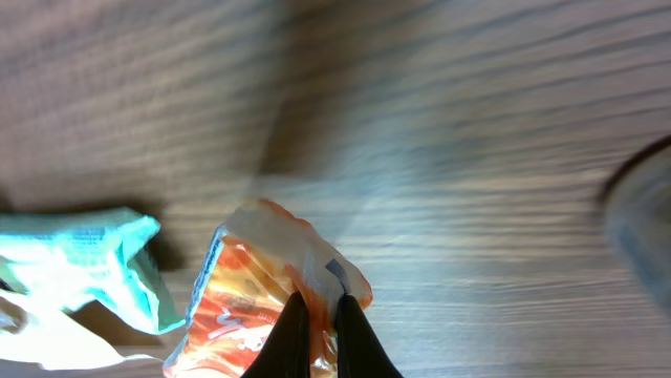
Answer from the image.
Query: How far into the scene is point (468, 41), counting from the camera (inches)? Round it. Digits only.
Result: 5
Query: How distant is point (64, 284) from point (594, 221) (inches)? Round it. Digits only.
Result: 11
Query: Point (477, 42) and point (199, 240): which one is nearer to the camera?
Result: point (477, 42)
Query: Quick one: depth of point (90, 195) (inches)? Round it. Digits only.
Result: 7
